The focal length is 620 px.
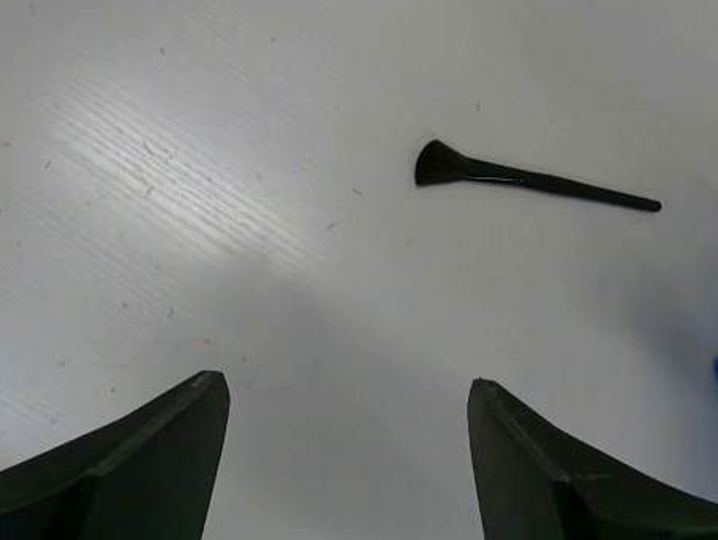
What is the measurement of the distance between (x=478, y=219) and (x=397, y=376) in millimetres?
114

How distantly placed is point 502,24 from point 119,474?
0.388 metres

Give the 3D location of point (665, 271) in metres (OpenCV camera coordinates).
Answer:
(0.213, 0.001, 0.428)

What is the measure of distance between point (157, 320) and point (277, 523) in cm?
14.8

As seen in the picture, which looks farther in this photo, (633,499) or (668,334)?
(668,334)

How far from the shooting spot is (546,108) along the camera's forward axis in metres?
0.411

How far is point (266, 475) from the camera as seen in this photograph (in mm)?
382

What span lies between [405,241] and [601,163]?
0.475ft

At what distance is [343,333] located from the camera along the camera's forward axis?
390mm

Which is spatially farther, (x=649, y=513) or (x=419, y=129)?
(x=419, y=129)

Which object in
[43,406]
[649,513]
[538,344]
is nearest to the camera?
[649,513]

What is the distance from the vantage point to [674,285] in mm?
430

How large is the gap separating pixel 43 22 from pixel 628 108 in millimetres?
364

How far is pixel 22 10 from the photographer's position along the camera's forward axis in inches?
14.05

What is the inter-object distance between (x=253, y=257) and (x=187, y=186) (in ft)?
0.186

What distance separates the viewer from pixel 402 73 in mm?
394

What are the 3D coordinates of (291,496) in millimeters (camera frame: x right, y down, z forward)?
(-43, 144, 385)

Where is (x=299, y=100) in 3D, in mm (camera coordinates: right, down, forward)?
(-36, -101, 384)

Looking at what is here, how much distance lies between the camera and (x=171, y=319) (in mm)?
372

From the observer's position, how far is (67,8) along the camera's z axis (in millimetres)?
361

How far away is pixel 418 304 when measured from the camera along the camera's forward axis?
1.306 feet

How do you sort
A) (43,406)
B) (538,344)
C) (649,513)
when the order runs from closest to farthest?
1. (649,513)
2. (43,406)
3. (538,344)
